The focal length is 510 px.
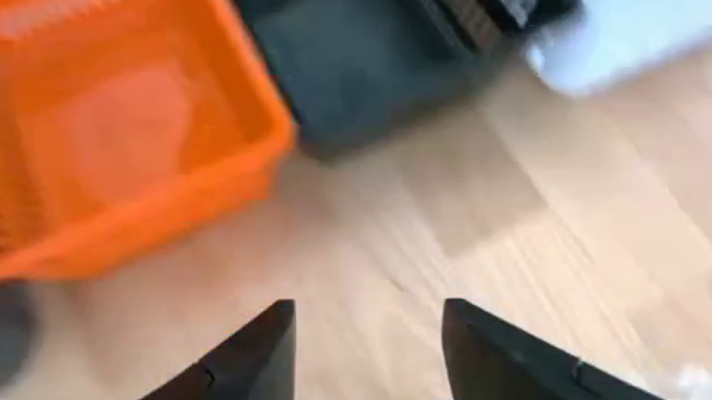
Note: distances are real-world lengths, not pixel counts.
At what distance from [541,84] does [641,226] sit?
0.235 ft

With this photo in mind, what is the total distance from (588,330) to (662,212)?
2.27 inches

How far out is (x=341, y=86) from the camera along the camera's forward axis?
8.95 inches

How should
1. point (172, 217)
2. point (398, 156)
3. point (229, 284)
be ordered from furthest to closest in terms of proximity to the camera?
point (398, 156), point (229, 284), point (172, 217)

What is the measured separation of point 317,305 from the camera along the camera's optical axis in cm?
18.5

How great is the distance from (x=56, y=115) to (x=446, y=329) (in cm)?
20.3

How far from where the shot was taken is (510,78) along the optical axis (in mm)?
227

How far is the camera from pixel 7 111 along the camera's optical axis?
0.215 metres

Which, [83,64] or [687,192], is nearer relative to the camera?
[687,192]

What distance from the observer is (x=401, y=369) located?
0.576ft

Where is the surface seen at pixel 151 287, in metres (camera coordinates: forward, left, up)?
(0.187, 0.079, -0.034)

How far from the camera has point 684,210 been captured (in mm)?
201

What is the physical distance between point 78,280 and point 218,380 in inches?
6.03

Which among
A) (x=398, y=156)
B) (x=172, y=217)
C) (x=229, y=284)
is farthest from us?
(x=398, y=156)

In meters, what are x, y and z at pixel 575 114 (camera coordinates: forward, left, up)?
(0.219, -0.091, 0.035)

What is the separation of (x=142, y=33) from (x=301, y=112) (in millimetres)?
91

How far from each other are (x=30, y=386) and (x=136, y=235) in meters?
0.073

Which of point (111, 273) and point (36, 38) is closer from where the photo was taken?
point (111, 273)

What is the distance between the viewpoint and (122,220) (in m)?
0.141

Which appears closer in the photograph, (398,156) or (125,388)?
(125,388)

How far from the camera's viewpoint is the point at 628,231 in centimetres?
19.7

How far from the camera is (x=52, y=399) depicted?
6.67 inches

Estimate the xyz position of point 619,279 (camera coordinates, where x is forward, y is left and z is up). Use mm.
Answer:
(189, -96, -29)
